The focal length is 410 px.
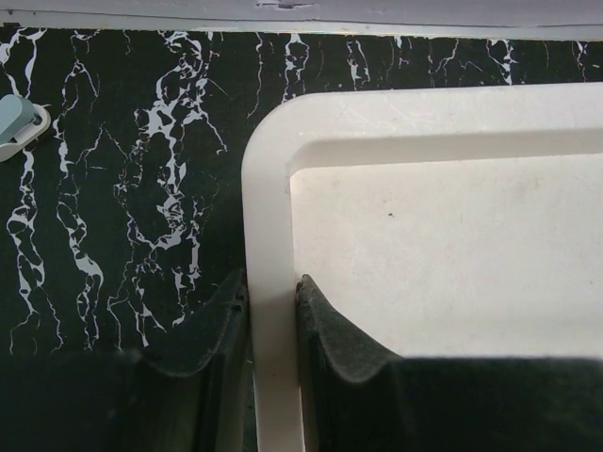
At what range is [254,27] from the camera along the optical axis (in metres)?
0.41

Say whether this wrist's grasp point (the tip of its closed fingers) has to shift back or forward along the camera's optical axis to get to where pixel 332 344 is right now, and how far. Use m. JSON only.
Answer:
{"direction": "back", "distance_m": 0.069}

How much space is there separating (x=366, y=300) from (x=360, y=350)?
0.08 m

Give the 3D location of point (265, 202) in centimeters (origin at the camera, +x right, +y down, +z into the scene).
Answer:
(-1.1, -0.7, 12.5)

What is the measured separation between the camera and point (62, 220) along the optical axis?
37.6 cm

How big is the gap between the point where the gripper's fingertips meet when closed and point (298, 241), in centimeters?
1.8

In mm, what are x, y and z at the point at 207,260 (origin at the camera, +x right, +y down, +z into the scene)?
(-90, 33, 388)

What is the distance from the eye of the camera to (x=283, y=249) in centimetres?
12.6

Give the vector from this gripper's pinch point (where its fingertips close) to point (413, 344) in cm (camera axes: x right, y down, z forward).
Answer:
(5.3, 2.7, 1.1)

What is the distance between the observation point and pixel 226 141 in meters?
0.40

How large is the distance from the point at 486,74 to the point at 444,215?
33.3 cm

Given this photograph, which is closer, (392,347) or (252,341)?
(252,341)

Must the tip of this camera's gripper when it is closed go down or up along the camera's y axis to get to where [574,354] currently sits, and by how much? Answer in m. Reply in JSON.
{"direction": "down", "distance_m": 0.032}

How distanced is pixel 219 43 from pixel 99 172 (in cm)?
17.3

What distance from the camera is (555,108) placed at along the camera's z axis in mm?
129

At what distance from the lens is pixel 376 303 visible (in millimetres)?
158

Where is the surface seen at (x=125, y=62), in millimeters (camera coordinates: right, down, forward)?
(-173, -161, 390)

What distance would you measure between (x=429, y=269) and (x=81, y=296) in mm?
339

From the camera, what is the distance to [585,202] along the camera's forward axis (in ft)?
0.55

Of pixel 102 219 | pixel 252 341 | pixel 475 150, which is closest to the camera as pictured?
pixel 252 341

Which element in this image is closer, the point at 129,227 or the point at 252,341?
the point at 252,341

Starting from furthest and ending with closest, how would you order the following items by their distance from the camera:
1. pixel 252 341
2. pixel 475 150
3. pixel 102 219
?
pixel 102 219 → pixel 475 150 → pixel 252 341

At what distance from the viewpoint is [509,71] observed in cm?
42.9

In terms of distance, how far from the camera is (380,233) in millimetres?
159

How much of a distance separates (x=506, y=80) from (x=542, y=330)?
1.131 ft

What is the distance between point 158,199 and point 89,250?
0.268ft
